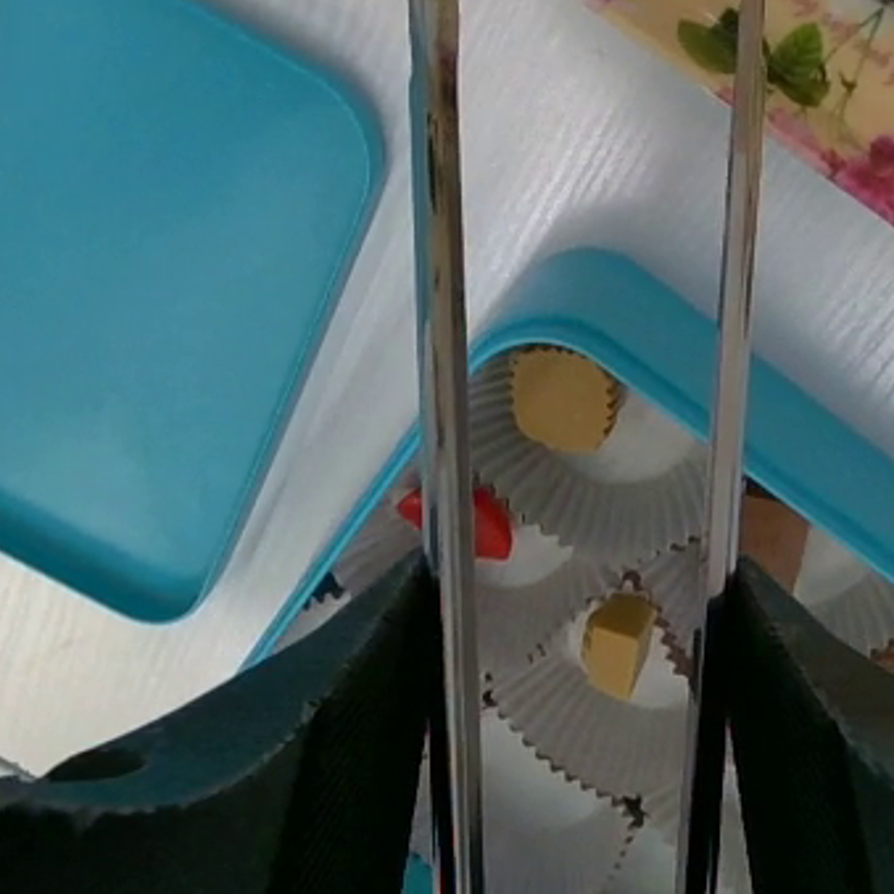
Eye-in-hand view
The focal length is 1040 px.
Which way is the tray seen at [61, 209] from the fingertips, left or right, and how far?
left: 144 mm
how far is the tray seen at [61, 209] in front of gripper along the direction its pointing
147 mm
